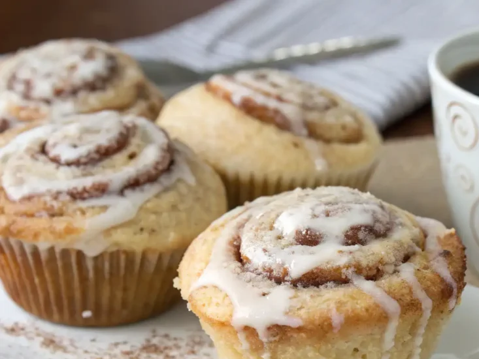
Quick one: the pleated paper cup liner @ <285, 184> or the silver knife, which is farther out from the camera?
Answer:
silver knife
